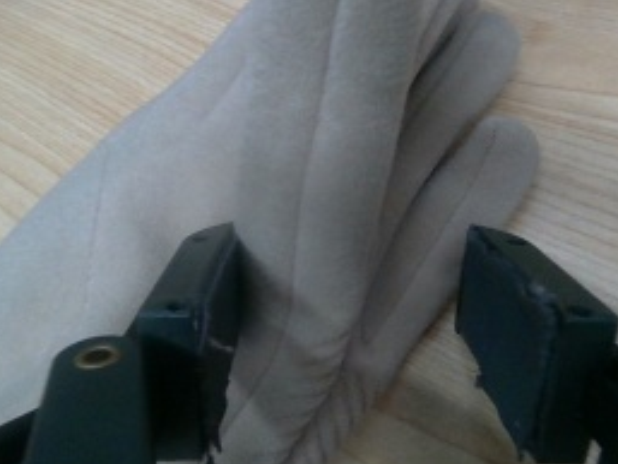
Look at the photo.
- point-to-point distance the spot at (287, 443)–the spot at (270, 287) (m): 0.027
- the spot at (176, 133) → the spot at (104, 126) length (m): 0.034
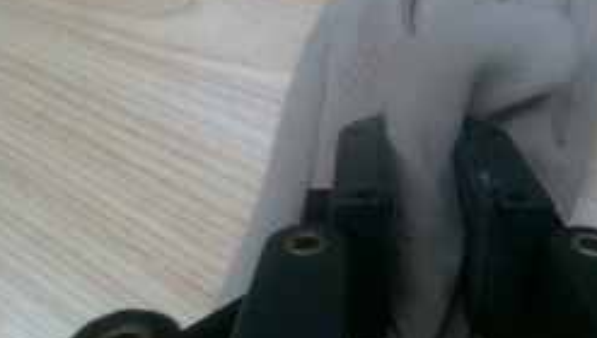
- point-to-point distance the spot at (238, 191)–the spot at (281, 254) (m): 0.059
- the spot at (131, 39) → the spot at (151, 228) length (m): 0.058
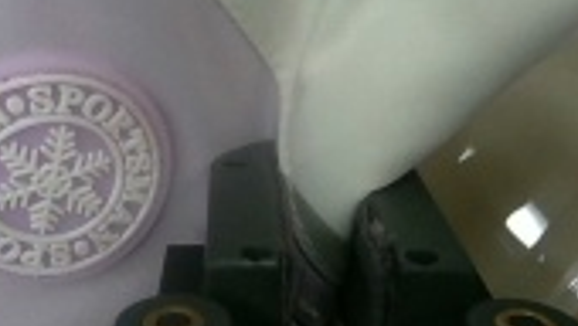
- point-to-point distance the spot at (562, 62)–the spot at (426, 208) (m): 0.113
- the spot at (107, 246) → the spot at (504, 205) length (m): 0.110
